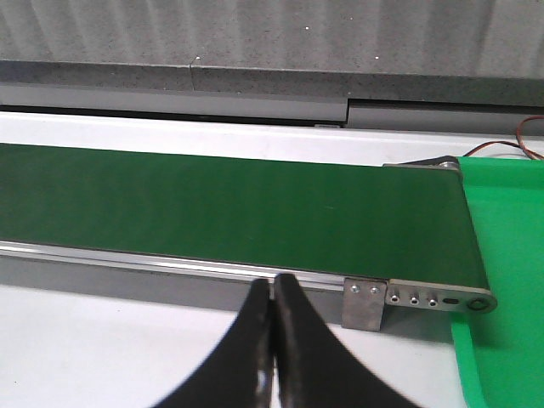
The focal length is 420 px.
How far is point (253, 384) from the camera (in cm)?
6.6
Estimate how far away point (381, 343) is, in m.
0.372
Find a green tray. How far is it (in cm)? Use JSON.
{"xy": [499, 344], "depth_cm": 36.1}
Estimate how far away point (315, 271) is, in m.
0.346
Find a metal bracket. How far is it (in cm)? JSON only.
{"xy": [363, 305], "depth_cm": 35.7}
